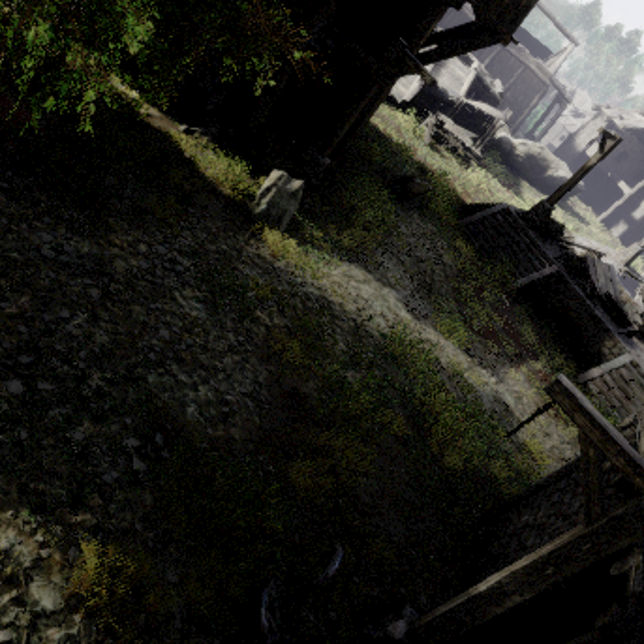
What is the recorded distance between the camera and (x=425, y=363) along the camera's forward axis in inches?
543

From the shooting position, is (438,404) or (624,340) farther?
(624,340)

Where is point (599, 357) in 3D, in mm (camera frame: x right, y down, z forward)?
(10078, 1220, 22278)

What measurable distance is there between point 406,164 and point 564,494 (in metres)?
18.9

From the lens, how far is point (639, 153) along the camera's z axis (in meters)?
45.2

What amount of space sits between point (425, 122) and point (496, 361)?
17.4 meters

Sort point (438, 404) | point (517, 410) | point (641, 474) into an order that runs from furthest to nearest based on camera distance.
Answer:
point (517, 410)
point (438, 404)
point (641, 474)

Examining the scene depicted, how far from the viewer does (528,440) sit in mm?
15968

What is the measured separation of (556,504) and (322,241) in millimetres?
8601

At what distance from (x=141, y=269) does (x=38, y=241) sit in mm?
1775

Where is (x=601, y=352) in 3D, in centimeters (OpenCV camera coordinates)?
(1013, 101, 2224)

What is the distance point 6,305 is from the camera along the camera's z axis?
26.5ft

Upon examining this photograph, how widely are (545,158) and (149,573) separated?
40.0 m

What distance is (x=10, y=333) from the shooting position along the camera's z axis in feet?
25.7

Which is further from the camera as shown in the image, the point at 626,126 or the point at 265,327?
the point at 626,126

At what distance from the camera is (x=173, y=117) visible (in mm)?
16043

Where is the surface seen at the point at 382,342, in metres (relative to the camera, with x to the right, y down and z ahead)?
(1.36, 0.43, 14.00)

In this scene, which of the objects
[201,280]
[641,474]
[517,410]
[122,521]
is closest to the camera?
[641,474]

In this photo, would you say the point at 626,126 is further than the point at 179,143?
Yes

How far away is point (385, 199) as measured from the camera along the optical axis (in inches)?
831

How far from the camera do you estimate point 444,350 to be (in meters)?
16.5

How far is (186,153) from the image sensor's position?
15.0 meters

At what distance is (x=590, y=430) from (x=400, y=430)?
6.38 meters
